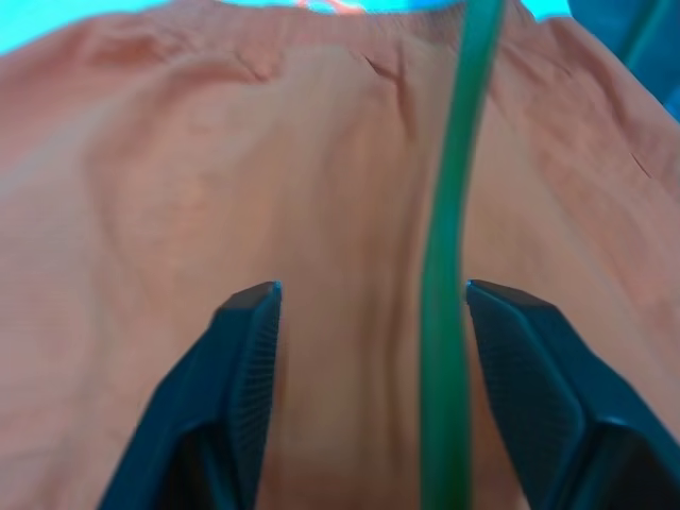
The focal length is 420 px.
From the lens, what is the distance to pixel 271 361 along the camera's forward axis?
0.291 feet

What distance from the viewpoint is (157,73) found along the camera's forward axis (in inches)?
7.32

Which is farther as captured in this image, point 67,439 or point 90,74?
point 90,74

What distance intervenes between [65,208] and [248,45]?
120 millimetres

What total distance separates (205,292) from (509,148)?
131mm

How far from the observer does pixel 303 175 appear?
0.155 meters

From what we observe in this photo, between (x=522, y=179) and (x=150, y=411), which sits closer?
(x=150, y=411)

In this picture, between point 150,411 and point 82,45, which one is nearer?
point 150,411

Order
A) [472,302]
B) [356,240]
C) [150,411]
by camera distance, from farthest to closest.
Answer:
[356,240] → [472,302] → [150,411]

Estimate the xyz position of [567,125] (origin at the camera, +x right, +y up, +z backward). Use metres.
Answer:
(0.097, 0.056, -0.175)

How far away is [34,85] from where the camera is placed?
7.82 inches

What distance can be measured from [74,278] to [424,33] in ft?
0.617

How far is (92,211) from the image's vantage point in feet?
0.499

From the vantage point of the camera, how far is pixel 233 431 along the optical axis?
0.063m

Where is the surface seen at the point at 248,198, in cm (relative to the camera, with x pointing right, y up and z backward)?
(-3.4, 2.2, -15.6)

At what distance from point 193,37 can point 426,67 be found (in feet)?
0.392

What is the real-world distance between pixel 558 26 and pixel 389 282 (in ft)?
0.515

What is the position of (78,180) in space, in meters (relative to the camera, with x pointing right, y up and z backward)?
(-0.098, 0.029, -0.155)

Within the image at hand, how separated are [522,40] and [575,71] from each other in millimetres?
30

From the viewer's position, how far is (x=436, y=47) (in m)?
0.193

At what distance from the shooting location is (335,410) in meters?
0.110

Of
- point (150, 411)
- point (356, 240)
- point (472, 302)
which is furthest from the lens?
point (356, 240)

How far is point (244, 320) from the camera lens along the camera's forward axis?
0.258 feet
